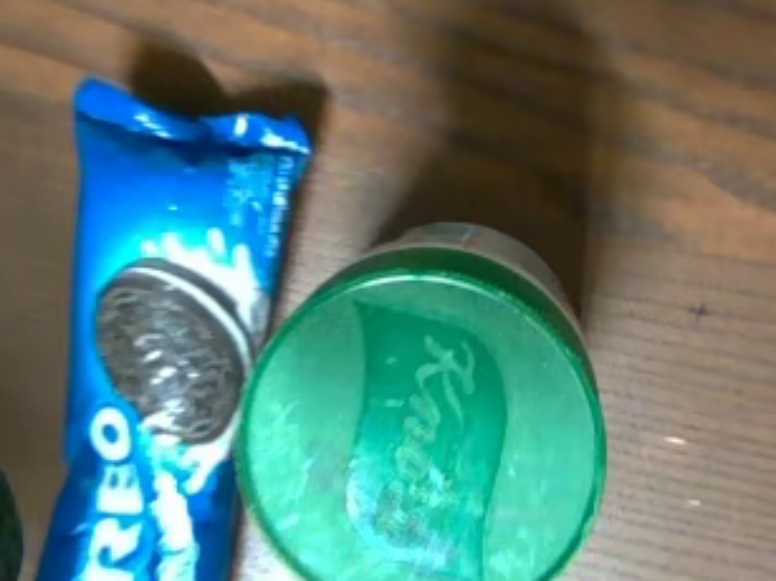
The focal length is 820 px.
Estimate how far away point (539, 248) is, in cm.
22.1
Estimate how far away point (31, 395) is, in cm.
24.2
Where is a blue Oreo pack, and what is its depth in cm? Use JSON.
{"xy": [193, 180], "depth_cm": 20.5}
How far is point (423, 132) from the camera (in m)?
0.222
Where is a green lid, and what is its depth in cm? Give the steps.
Position in the image: (423, 425)
Endpoints: (241, 435), (602, 435)
Span in pixels = 602 - 241 = 361 px
Real span: about 6.3 cm
Depth = focal length * real span / span in pixels = 820 * 6.3 / 361 = 14.3 cm
